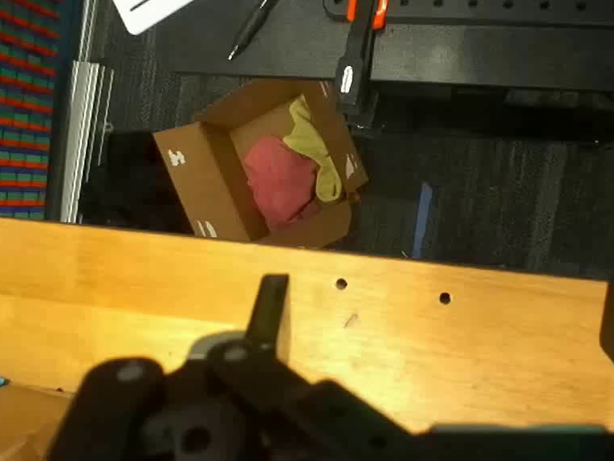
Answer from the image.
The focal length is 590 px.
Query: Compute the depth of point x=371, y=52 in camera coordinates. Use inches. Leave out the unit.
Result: 17.7
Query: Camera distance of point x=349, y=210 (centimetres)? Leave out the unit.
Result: 131.4
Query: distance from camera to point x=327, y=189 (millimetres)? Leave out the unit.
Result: 1318
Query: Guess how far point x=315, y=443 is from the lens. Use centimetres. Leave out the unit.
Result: 8.8
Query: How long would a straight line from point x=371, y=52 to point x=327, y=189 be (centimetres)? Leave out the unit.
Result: 86.9
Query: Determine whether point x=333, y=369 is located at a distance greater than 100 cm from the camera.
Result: Nope
